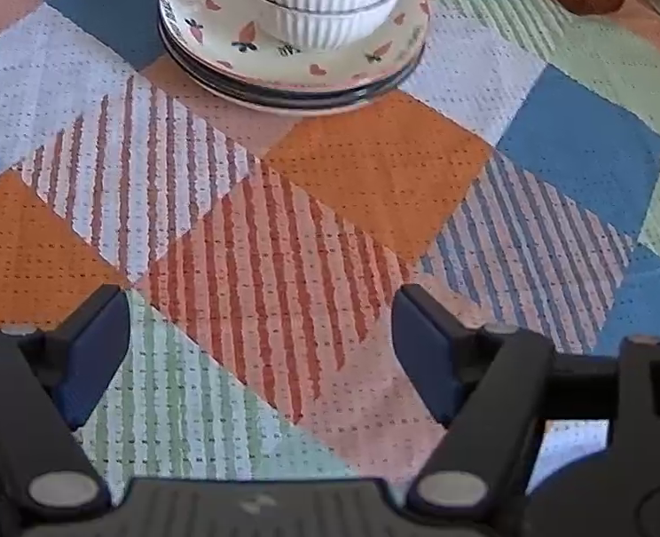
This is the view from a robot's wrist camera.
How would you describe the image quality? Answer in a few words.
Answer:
Evenly lit but slightly soft
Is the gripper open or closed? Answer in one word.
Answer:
Open
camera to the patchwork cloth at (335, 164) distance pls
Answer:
Approximately 43.6 centimetres.
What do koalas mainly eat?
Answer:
Koalas mainly eat eucalyptus leaves.
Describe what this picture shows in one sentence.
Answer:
A black gripper is held over a colorful patchwork-patterned cloth, with a stack of decorated plates and white ribbed bowls near the top edge.
